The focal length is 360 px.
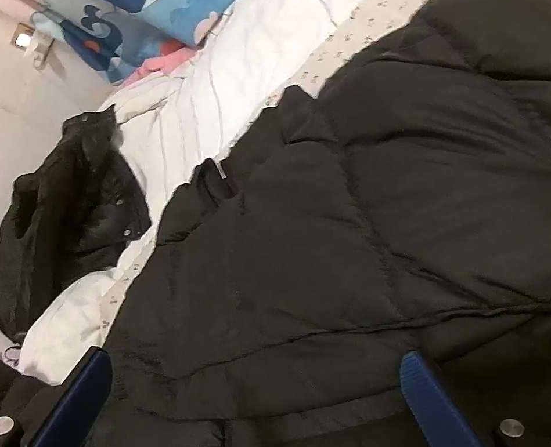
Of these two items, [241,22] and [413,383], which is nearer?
[413,383]

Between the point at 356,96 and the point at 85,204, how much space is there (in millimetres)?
603

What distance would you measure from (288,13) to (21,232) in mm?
668

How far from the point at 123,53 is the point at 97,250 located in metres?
0.599

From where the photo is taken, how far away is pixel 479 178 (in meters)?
0.124

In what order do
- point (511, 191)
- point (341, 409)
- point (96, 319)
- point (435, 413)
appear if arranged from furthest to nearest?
point (96, 319)
point (341, 409)
point (511, 191)
point (435, 413)

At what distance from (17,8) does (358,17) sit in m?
0.901

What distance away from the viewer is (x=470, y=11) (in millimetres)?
139

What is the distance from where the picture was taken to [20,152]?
96.2 centimetres

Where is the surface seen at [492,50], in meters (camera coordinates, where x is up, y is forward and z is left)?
(0.083, 0.130, -0.103)

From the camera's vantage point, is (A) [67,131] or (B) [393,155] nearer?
(B) [393,155]

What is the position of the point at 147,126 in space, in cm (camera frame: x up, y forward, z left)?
(21.4, 71.1, 27.1)

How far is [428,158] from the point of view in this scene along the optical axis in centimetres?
14.5

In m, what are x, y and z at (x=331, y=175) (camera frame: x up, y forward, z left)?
(0.025, 0.183, -0.029)

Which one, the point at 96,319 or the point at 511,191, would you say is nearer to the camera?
the point at 511,191

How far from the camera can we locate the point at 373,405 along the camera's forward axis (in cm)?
13.2

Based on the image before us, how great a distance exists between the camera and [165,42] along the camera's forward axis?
813 mm

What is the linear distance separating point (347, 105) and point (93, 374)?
0.599 ft

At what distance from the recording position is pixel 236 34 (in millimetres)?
600

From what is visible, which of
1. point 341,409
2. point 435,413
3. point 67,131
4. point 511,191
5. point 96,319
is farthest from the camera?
point 67,131

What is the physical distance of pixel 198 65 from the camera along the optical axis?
68.3 cm

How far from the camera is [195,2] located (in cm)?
70.0

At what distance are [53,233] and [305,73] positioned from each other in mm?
514
